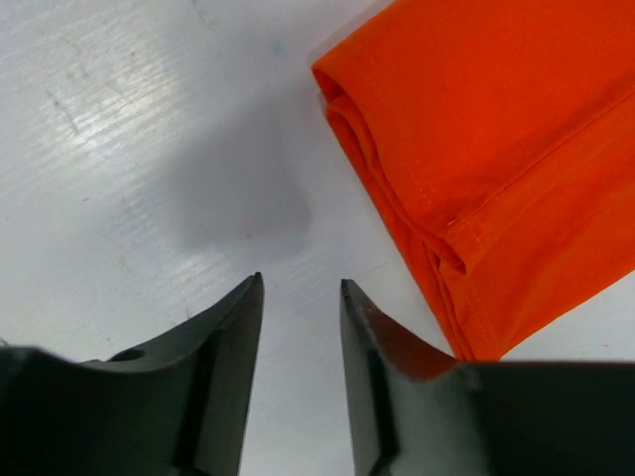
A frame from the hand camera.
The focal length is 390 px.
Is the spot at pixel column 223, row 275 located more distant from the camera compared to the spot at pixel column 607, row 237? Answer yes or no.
no
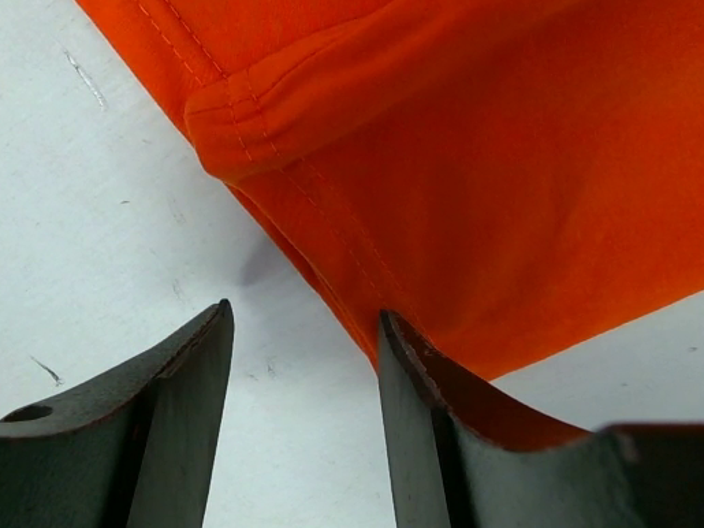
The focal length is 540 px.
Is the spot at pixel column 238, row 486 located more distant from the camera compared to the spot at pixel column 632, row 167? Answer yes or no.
yes
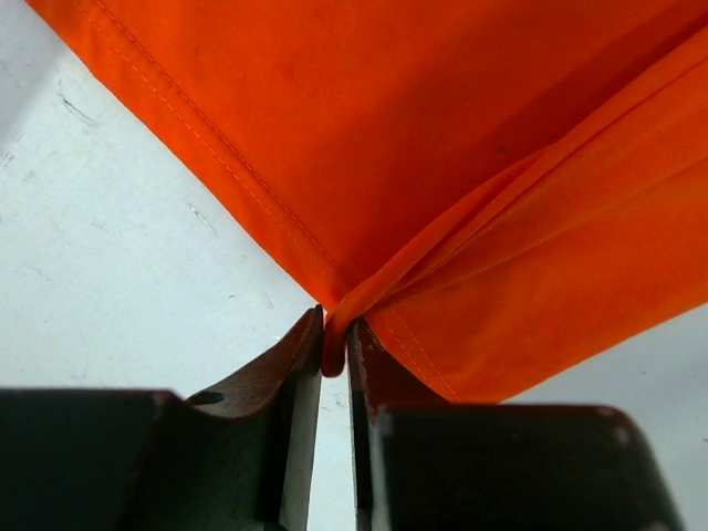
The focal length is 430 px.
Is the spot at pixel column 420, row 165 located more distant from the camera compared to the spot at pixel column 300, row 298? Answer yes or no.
no
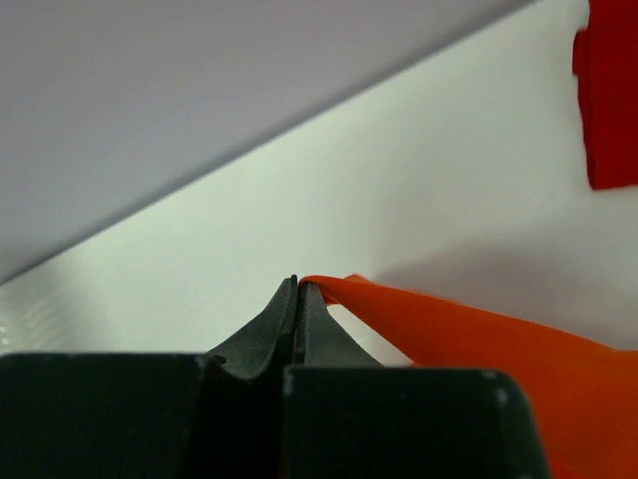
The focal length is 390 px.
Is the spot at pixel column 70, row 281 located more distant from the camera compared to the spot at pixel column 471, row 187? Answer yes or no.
yes
